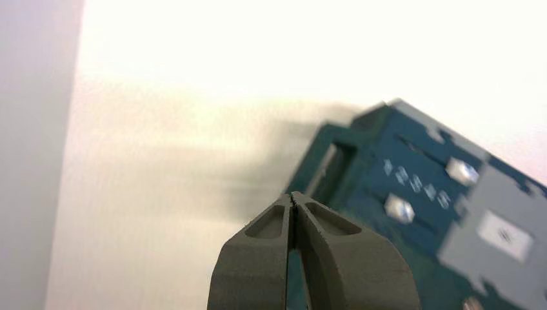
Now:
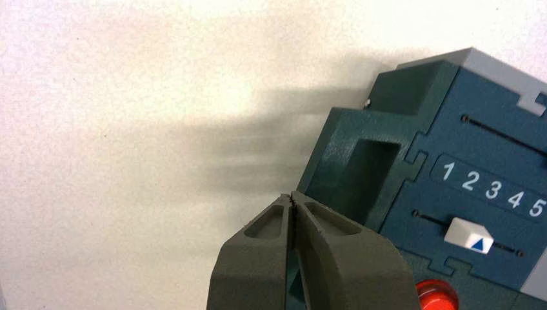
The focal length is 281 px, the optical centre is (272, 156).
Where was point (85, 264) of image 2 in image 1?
[133, 233]
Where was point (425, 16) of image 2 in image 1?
[397, 95]
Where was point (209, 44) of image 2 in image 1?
[258, 91]
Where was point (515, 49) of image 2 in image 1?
[455, 124]
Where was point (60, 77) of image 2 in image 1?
[158, 97]
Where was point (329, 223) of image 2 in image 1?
on the gripper
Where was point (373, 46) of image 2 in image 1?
[363, 108]
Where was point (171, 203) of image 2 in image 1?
[210, 194]
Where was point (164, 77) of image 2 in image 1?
[225, 107]
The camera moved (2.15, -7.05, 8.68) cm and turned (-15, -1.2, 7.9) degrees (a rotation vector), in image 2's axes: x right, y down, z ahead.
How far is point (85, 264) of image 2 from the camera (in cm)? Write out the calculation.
Same point in image 1: (133, 233)
Lens distortion: small
Without the rotation = (133, 233) rotated by (15, 1.2, -7.9) degrees = (152, 174)
Disparity in y = 174 - 264 = -90 px
Pixels from centre = 174 - 156 = 18 px
Depth = (focal length * move down - pixels from centre * move ahead) / disparity = (281 * (-7.05) - 18 * 8.68) / (-90) = (-1981.05 - 156.24) / (-90) = -2137.29 / (-90) = 23.7 cm
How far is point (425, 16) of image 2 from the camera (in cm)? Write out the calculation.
Same point in image 1: (397, 95)
Lens distortion: small
Without the rotation = (397, 95) rotated by (15, 1.2, -7.9) degrees = (402, -10)
Disparity in y = -10 - 16 = -26 px
Pixels from centre = -10 - 156 = -166 px
Depth = (focal length * move down - pixels from centre * move ahead) / disparity = (281 * (-7.05) - (-166) * 8.68) / (-26) = (-1981.05 - (-1440.88)) / (-26) = -540.17 / (-26) = 20.8 cm
